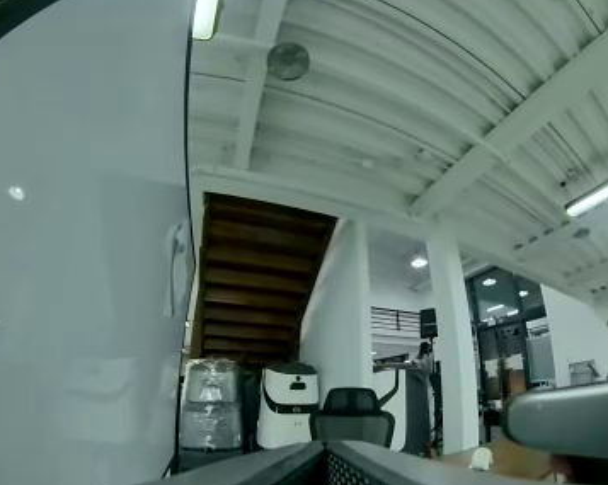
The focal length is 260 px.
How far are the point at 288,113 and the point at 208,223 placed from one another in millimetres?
1228

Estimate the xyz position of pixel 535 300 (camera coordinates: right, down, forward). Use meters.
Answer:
(4.600, 0.894, 3.955)

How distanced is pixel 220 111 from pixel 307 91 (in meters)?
0.61

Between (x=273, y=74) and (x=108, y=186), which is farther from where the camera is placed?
(x=273, y=74)

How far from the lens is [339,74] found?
60.78 inches

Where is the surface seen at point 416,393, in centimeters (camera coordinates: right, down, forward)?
(104.6, 134.9, 194.7)

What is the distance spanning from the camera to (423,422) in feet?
5.92

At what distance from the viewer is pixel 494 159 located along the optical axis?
1.69 meters

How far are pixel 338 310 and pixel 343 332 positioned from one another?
255 millimetres

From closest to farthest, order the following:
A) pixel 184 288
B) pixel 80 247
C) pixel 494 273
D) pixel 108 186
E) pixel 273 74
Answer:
1. pixel 80 247
2. pixel 108 186
3. pixel 184 288
4. pixel 273 74
5. pixel 494 273

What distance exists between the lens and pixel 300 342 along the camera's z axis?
311.5cm

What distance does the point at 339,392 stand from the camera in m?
1.37

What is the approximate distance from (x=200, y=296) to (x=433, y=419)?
2825mm

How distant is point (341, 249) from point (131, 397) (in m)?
2.31

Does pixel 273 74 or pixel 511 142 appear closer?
pixel 273 74

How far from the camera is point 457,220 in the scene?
8.613ft

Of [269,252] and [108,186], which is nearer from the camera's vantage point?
[108,186]

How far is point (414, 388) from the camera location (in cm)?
197.5

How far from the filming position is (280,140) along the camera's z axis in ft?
6.50

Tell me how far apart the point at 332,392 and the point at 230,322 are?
195.2 cm

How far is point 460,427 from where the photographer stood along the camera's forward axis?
58.69 inches

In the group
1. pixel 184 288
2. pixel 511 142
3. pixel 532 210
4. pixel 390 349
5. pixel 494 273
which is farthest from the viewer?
pixel 494 273

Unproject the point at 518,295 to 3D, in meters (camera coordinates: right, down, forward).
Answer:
(4.326, 0.843, 4.189)
